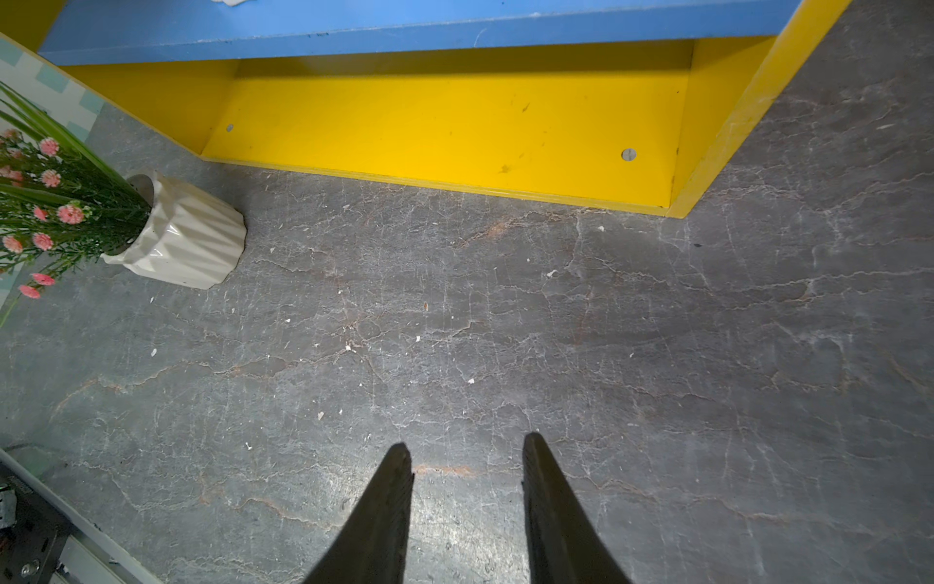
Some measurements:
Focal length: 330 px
jaw alignment to the pink-flowered potted plant at pixel [73, 213]: 24.5 centimeters to the left / 3.2 centimeters up
the white pot at pixel [186, 250] horizontal side vs hand: Left
the pink-flowered potted plant at pixel [73, 213] distance along gripper axis: 13.8 centimeters
